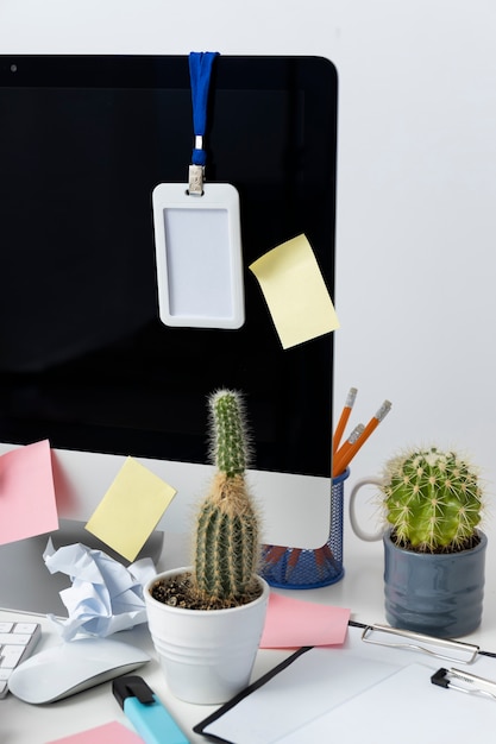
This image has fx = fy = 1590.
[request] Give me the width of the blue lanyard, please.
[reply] 1.2 cm
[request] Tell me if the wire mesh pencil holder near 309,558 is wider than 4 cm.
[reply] yes
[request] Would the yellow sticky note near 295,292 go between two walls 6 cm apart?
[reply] yes
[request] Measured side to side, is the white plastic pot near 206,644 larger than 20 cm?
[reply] no
